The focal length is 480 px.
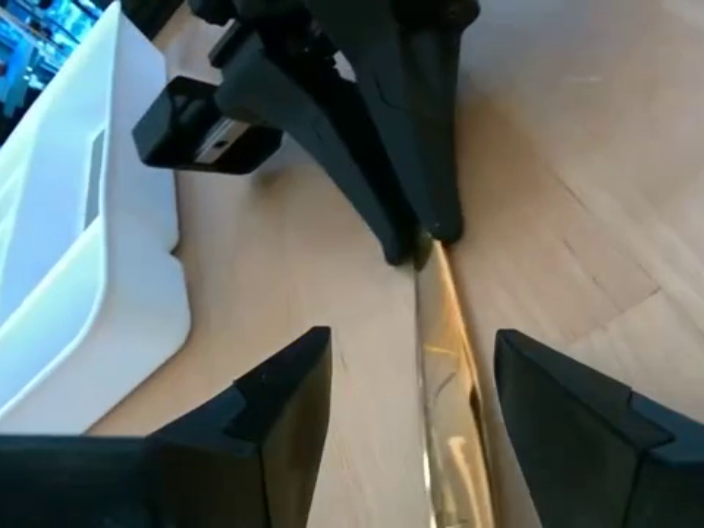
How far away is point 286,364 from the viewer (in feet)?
0.278

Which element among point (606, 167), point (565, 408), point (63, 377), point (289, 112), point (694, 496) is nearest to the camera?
point (694, 496)

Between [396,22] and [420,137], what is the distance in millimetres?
31

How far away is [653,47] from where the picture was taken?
0.129 metres

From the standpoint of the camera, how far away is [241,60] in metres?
0.166

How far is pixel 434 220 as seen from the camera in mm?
141

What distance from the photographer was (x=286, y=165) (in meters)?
0.226

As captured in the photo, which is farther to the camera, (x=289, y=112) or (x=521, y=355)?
(x=289, y=112)

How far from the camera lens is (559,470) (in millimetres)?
75

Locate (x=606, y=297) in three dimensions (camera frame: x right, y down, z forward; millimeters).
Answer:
(62, 8, 115)

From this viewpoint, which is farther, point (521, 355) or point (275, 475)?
point (521, 355)

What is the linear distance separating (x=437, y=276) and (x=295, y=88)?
7.5 centimetres

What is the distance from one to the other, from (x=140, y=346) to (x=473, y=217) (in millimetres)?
147

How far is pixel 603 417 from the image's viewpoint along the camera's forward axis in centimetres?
6.4

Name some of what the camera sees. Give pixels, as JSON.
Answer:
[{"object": "grey-white slotted tray", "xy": [44, 279]}]

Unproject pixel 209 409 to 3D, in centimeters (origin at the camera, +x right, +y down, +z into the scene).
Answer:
(-2.1, 2.1, 6.8)

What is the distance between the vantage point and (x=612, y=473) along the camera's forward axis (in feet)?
0.201

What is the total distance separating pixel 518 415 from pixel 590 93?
0.324 ft
